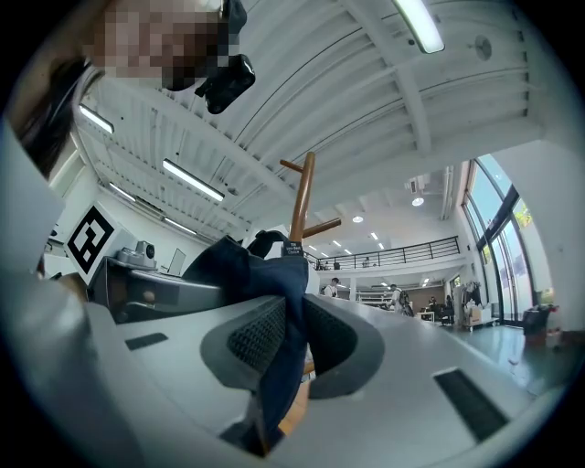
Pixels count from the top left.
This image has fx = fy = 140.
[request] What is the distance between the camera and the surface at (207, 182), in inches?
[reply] Estimated at 96.4 in.
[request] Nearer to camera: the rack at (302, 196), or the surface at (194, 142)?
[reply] the rack at (302, 196)
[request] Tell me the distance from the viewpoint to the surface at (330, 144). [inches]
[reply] Its depth is about 58.2 in.
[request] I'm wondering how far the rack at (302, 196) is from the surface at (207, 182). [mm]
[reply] 2887 mm
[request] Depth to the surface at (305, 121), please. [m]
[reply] Close to 1.278 m.
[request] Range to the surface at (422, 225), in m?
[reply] 4.947 m or so.
